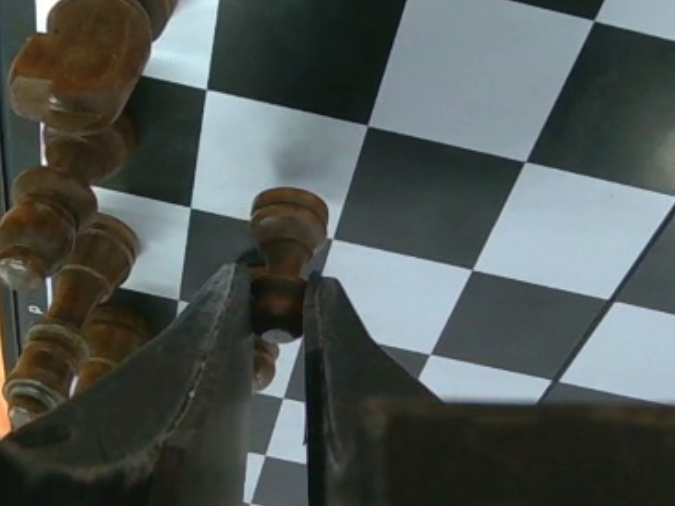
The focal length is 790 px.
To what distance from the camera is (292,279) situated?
141 millimetres

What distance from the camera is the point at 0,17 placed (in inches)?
5.51

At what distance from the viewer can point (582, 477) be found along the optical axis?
0.108 feet

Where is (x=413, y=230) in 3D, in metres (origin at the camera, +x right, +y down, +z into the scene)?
(0.016, -0.005, 0.169)

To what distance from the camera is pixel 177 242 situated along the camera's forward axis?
17.8cm

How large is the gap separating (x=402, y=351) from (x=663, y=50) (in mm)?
96

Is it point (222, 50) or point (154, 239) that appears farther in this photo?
point (154, 239)

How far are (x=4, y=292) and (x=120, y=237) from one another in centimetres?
4.6

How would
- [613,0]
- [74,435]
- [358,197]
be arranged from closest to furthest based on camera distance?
[74,435] < [613,0] < [358,197]

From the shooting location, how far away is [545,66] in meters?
0.14

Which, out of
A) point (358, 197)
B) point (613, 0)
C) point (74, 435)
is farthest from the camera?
point (358, 197)

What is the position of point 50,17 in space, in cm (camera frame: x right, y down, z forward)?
(-4.4, -3.6, 11.7)

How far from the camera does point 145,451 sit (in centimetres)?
6.6

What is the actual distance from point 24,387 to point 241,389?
0.157ft

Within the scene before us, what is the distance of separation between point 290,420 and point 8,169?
0.343ft

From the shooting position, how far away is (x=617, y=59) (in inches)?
5.37

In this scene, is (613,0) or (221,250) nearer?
(613,0)

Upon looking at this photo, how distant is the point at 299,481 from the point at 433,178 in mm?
128

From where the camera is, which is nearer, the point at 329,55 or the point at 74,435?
the point at 74,435

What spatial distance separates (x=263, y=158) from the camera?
158 mm

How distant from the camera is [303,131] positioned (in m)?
0.15

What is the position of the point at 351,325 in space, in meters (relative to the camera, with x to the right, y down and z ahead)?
(0.002, 0.010, 0.112)

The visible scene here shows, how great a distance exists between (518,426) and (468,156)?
0.12 metres
